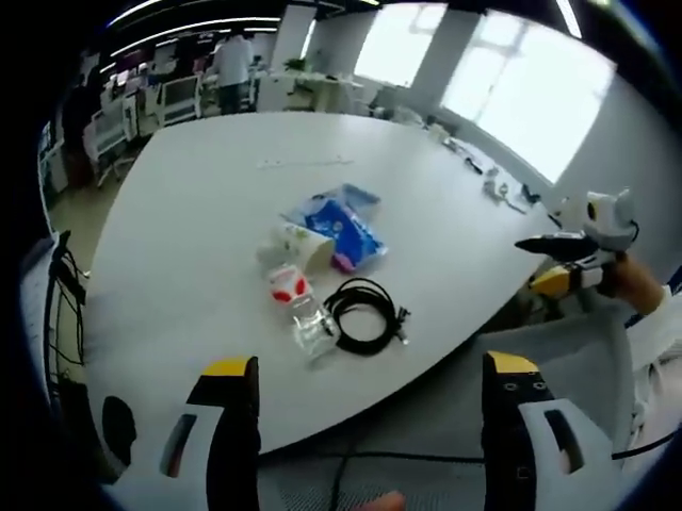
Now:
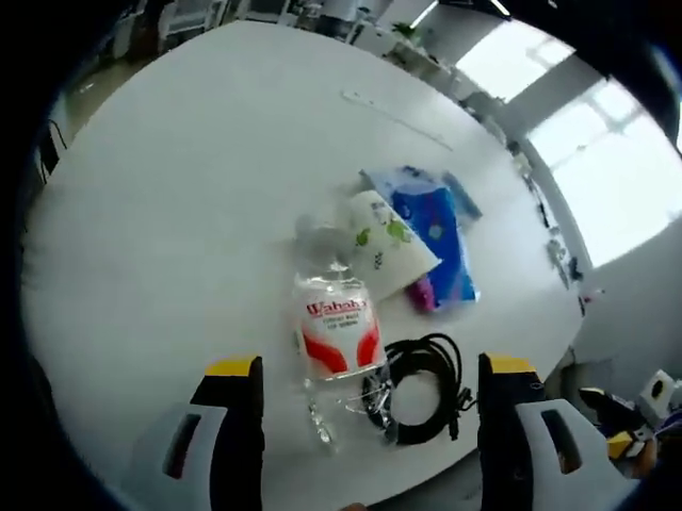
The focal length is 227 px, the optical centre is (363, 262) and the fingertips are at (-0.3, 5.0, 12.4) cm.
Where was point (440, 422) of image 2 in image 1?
[389, 334]
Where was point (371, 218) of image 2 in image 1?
[288, 235]
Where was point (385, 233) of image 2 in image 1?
[296, 239]
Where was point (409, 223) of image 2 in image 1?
[317, 228]
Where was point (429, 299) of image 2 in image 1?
[347, 264]
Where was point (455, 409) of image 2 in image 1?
[398, 323]
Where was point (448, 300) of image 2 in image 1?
[361, 260]
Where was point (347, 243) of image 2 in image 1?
[283, 251]
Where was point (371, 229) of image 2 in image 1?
[289, 240]
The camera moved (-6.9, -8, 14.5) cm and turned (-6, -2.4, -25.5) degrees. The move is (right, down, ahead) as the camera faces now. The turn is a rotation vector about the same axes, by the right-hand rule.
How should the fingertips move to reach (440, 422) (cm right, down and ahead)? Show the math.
In image 1: (389, 334)
Lens distortion: too large to triangulate
Estimated depth ~ 17.8 cm
Right of the camera ~ 7.8 cm
Down from the camera ~ 16.2 cm
From the fingertips = (right, down, depth) - fingertips = (7.8, 16.2, 17.8) - (-0.3, 5.0, 12.4) = (8.1, 11.2, 5.4) cm
Between the fingers? no
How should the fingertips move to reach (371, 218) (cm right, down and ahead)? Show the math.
In image 1: (288, 235)
Lens distortion: too large to triangulate
Estimated depth ~ 16.9 cm
Right of the camera = (x - centre x) * depth / focal length = (371 - 363) * 16.9 / 227 = 0.6 cm
Down from the camera = (y - centre y) * depth / focal length = (218 - 262) * 16.9 / 227 = -3.3 cm
From the fingertips = (right, down, depth) - fingertips = (0.6, -3.3, 16.9) - (-0.3, 5.0, 12.4) = (0.9, -8.3, 4.5) cm
Between the fingers? no
